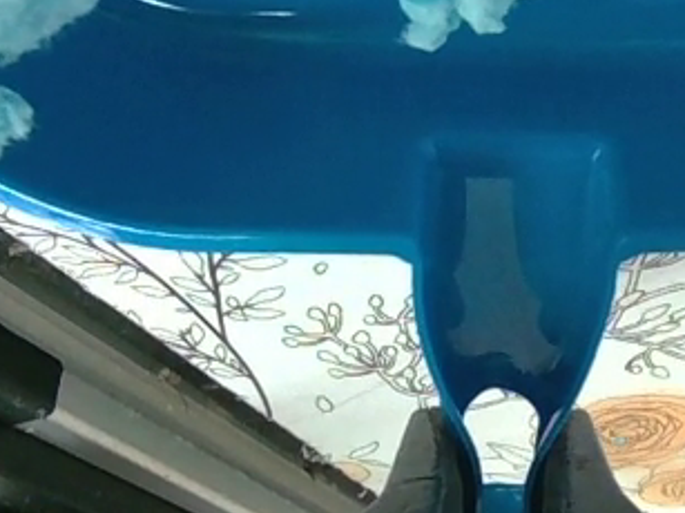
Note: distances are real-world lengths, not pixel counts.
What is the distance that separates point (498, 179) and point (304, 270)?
64 millimetres

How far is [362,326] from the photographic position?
17.0 centimetres

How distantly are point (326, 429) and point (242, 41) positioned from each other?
0.118 meters

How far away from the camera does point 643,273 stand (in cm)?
15.5

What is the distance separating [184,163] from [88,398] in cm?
12.2

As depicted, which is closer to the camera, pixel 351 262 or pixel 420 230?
pixel 420 230

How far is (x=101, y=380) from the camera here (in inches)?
8.20

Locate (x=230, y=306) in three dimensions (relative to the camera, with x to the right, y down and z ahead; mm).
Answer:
(-18, 8, 165)

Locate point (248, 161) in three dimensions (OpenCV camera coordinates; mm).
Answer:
(-8, -9, 95)

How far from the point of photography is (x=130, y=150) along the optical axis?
0.094 m

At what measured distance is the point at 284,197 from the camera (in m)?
0.094

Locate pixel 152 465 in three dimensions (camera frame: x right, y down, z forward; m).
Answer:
(-0.040, 0.045, 0.218)

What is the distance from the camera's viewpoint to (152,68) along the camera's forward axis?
0.099m

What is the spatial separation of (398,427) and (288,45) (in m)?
0.118

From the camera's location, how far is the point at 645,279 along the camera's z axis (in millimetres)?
157

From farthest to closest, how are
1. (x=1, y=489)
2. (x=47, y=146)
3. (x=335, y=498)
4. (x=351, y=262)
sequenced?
(x=335, y=498), (x=1, y=489), (x=351, y=262), (x=47, y=146)

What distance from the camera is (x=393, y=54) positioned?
0.102 m

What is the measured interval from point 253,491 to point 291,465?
0.016 m

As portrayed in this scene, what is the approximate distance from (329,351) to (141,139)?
0.089 metres

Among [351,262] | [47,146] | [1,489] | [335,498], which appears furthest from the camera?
[335,498]

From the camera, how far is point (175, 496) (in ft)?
0.752

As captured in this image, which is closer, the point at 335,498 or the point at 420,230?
the point at 420,230

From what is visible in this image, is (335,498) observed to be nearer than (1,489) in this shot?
No
